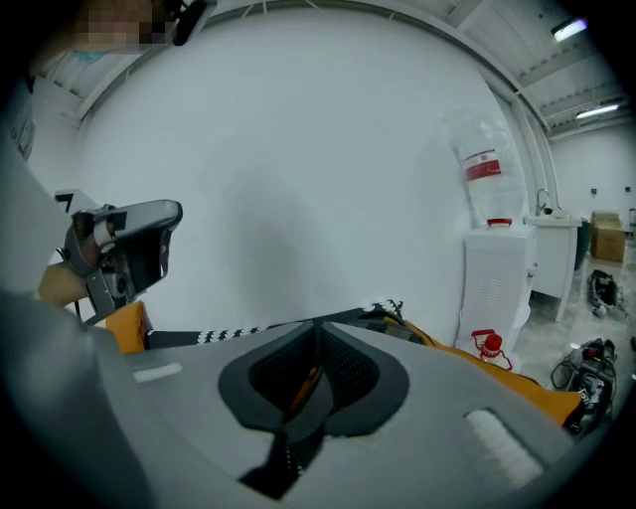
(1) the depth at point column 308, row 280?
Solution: 0.501 metres
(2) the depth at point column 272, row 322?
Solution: 0.505 metres
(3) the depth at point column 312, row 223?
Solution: 0.485 metres
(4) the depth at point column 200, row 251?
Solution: 0.466 metres
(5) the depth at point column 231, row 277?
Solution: 0.481 metres
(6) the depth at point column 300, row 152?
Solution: 0.458 metres
